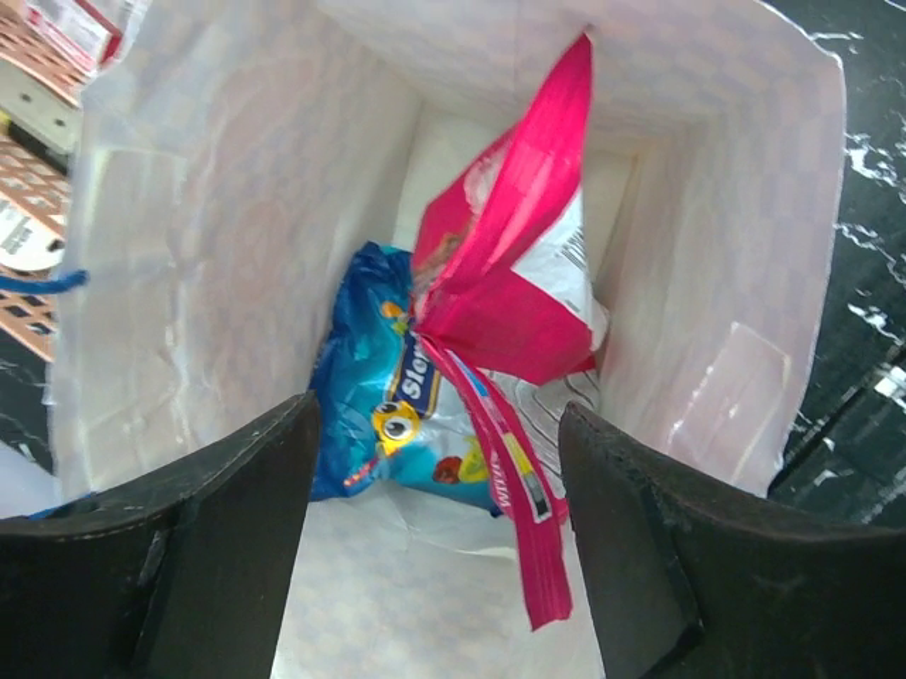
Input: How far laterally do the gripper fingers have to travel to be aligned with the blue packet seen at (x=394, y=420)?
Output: left: 3.1 cm
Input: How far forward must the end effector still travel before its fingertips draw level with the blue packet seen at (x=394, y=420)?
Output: 11.8 cm
